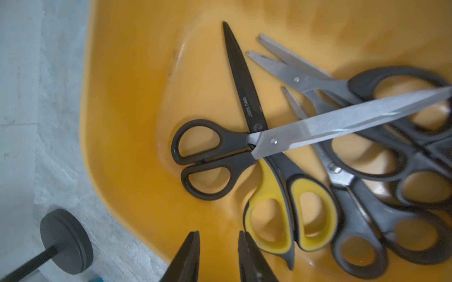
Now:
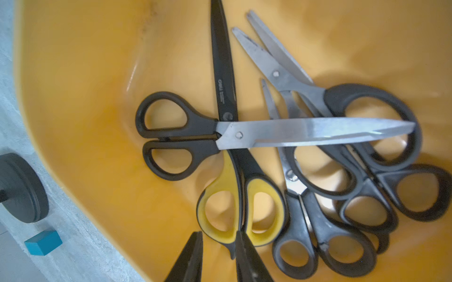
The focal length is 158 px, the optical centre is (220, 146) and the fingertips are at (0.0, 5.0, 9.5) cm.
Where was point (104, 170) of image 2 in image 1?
[153, 203]
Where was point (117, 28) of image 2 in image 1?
[151, 78]
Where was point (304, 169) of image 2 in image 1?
[346, 158]
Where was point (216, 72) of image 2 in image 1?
[239, 91]
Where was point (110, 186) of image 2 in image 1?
[161, 216]
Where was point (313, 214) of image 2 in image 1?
[368, 203]
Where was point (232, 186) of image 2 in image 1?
[275, 193]
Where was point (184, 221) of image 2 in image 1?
[235, 240]
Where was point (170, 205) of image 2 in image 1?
[216, 225]
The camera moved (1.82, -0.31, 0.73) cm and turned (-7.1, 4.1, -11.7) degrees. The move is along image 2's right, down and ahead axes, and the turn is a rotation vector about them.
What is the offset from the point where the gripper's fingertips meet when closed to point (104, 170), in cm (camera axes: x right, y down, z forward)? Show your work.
Match in image 1: (153, 203)
Lens distortion: small
With the camera's turn undone = (153, 203) rotated by (7.1, -4.1, 11.7) degrees = (133, 168)
Shift in x = 133 - 104 = 29 px
Pixels from centre = 133 - 220 = -87 px
Depth = (focal length · move right - pixels from centre · move ahead) / shift = (158 · 1.82 - (-87) · 0.73) / 29 = (287.56 - (-63.51)) / 29 = 351.07 / 29 = 12.1 cm
Right of the camera = (x - centre x) · depth / focal length = (104 - 220) · 12.1 / 158 = -8.9 cm
Down from the camera = (y - centre y) · depth / focal length = (170 - 146) · 12.1 / 158 = 1.8 cm
From the fingertips = (right, down, depth) - fingertips = (-8.9, 1.8, 12.1) - (0.0, 5.0, 9.5) = (-8.9, -3.2, 2.6) cm
Would closing now pinch that exact spot? no
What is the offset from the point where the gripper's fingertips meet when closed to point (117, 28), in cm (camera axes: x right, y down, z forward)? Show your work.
Match in image 1: (151, 78)
Lens distortion: small
With the camera's turn undone = (151, 78) rotated by (7.1, -4.1, 11.7) degrees = (151, 35)
Shift in x = 151 - 117 = 34 px
Pixels from centre = 151 - 220 = -69 px
Depth = (focal length · move right - pixels from centre · move ahead) / shift = (158 · 1.82 - (-69) · 0.73) / 34 = (287.56 - (-50.37)) / 34 = 337.93 / 34 = 9.9 cm
Right of the camera ≈ -6.5 cm
Down from the camera ≈ -7.0 cm
From the fingertips = (right, down, depth) - fingertips = (-6.5, -7.0, 9.9) - (0.0, 5.0, 9.5) = (-6.5, -12.0, 0.4) cm
Would closing now pinch that exact spot? no
